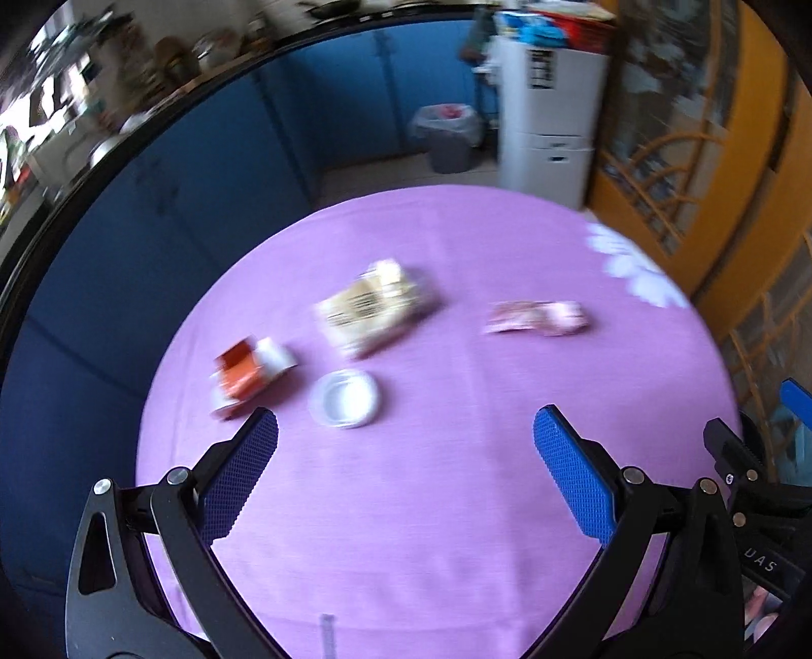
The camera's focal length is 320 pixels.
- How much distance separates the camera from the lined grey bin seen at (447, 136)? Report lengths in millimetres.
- 1178 millimetres
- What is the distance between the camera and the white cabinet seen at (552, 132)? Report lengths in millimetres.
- 800 millimetres
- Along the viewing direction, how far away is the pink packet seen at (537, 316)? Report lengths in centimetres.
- 20.0 centimetres
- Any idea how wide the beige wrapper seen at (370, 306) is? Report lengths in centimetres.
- 8.0 centimetres
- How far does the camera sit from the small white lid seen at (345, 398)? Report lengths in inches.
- 8.3 inches
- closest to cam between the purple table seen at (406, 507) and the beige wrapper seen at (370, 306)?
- The purple table
